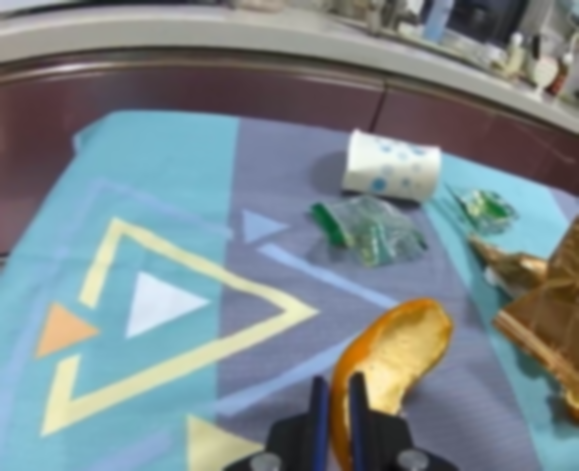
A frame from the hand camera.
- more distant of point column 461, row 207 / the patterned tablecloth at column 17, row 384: Point column 461, row 207.
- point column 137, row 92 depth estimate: 49.3 cm.
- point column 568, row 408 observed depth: 17.8 cm.
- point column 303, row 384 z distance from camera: 17.1 cm.
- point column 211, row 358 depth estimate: 17.2 cm.
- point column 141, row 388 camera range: 15.2 cm.
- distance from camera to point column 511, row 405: 18.0 cm.
